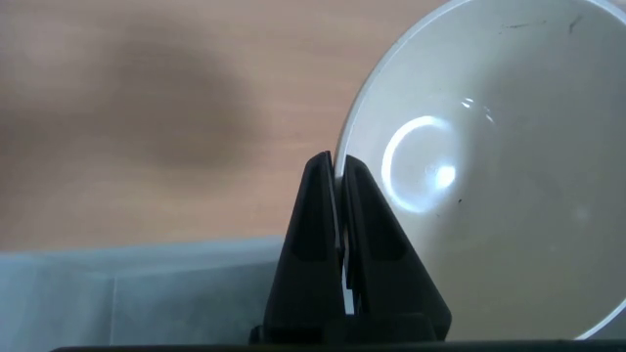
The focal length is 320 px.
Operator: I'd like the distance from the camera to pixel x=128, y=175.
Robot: That's 30.2 centimeters.
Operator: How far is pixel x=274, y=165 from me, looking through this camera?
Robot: Roughly 35.5 centimeters.
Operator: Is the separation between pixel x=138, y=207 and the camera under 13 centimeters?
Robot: No.
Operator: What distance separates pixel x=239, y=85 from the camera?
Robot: Roughly 36.7 centimeters.
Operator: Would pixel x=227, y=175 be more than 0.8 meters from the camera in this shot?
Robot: No.
